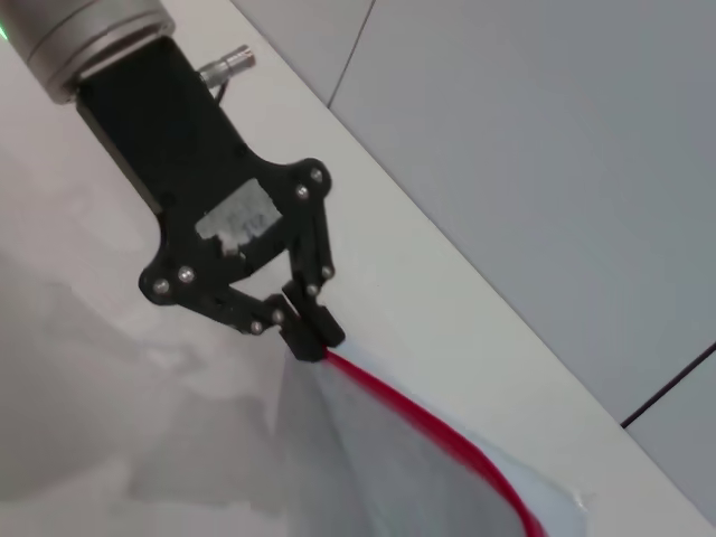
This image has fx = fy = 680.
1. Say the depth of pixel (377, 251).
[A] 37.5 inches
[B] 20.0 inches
B
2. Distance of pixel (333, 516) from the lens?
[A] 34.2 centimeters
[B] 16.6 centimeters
A
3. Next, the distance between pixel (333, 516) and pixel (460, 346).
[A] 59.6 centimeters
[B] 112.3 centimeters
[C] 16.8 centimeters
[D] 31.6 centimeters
C
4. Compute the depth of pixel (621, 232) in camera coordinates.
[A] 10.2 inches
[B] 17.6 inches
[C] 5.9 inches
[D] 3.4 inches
B
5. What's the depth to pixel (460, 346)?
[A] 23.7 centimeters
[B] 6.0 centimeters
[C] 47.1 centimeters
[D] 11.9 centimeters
C
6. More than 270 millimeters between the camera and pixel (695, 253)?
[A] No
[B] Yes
B
